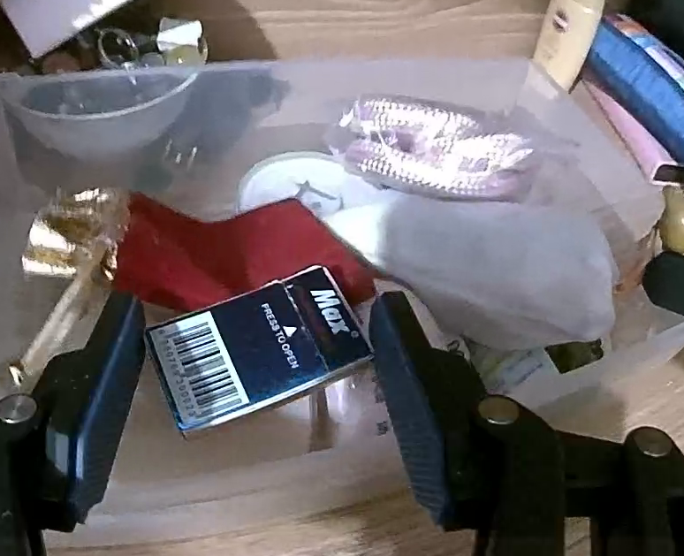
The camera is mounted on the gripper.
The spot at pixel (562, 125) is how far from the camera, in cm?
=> About 23.7 cm.
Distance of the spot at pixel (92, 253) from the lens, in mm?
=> Estimated at 128 mm.
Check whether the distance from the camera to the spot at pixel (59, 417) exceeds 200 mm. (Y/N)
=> N
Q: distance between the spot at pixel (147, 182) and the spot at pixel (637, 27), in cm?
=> About 35.7 cm.
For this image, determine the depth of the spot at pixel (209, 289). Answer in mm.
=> That's 132 mm.
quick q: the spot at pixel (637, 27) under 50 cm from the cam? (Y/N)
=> Y
